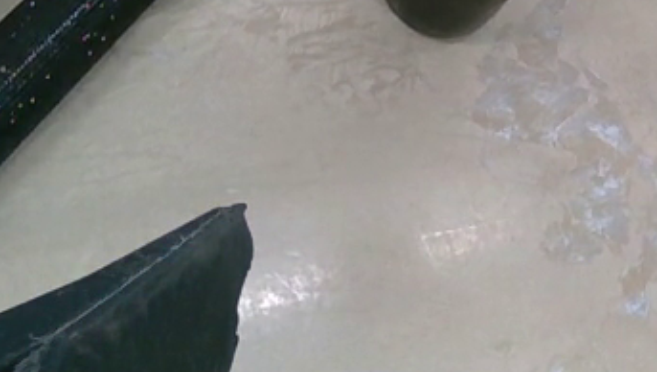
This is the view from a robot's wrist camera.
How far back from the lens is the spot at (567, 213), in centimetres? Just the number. 45.1
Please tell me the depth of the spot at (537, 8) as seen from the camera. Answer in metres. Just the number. 0.486
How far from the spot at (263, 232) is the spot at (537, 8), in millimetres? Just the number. 215
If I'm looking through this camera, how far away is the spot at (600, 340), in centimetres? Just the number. 43.4
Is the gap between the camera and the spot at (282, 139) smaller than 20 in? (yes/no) Yes
